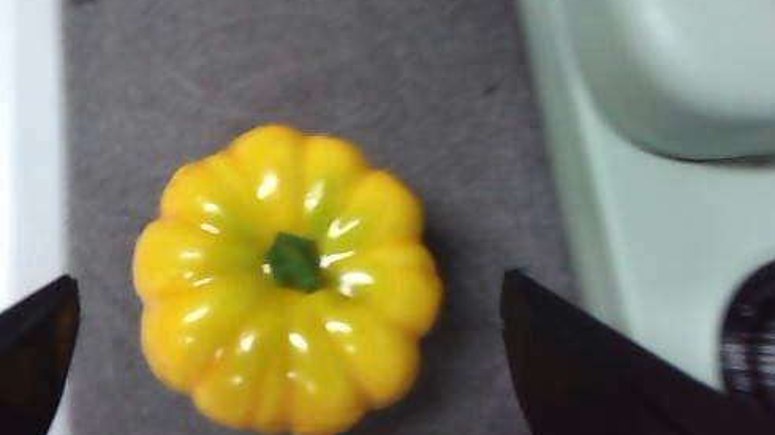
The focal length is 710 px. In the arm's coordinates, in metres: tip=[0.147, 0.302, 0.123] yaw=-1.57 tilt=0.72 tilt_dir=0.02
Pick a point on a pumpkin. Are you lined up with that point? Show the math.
Pumpkin: at (288, 279)
Where the gripper would land if it went straight down: (295, 313)
Error right in the image ≈ -0.001 m
Error up in the image ≈ 0.008 m
Image right, in the arm's axes = (cos(yaw), sin(yaw)) = (cos(-1.57), sin(-1.57)) = (0.001, -1.000)
Image up, in the arm's axes = (-sin(yaw), cos(yaw)) = (1.000, 0.001)
Move = error right · image right + error up · image up = -0.001 · (0.001, -1.000) + 0.008 · (1.000, 0.001) = (0.008, 0.001) m
New position = tip + move = (0.147, 0.302) + (0.008, 0.001) = (0.155, 0.303) m
Distance to move = √(0.008² + 0.001²) = 0.008 m
Lined up (within 0.02 m)? 0.008 < 0.02, so yes
